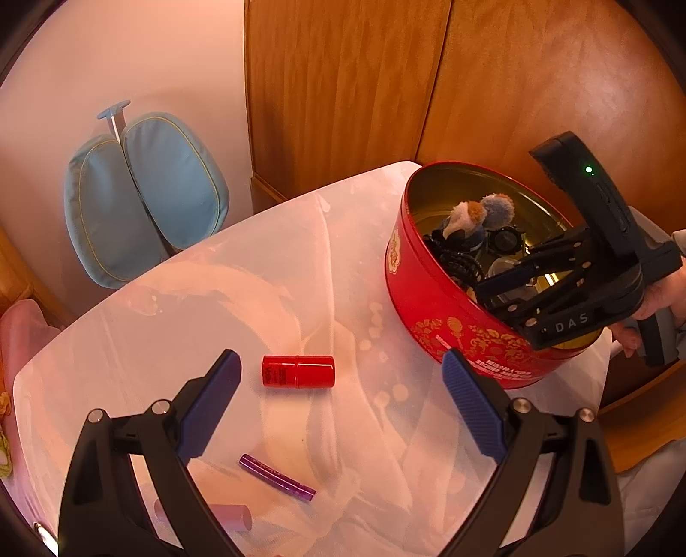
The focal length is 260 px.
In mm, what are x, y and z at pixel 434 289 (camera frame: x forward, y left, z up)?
(181, -67, -6)

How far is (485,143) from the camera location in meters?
0.349

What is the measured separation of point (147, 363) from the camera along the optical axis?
186mm

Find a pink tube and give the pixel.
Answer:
(232, 514)

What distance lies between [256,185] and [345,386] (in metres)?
1.047

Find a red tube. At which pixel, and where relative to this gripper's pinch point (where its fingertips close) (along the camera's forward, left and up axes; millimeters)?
(298, 372), offset (51, 30, -31)

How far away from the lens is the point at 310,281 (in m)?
0.260

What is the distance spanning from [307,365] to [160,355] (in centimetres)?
14.2

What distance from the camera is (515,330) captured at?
0.473ft

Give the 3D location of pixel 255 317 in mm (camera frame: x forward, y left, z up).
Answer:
(230, 78, -33)

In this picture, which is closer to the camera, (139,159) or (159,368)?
(159,368)

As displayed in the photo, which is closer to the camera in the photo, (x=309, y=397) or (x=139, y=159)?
(x=309, y=397)

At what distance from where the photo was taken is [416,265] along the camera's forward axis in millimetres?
195

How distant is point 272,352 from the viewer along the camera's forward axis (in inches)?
8.31

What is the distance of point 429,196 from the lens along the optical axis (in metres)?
0.304

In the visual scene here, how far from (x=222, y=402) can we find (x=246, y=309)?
0.150 metres

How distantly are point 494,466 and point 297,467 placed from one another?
166 mm

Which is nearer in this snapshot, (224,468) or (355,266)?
(224,468)

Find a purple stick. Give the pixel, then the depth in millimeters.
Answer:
(277, 478), 143 millimeters

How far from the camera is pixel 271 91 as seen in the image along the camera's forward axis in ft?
2.152
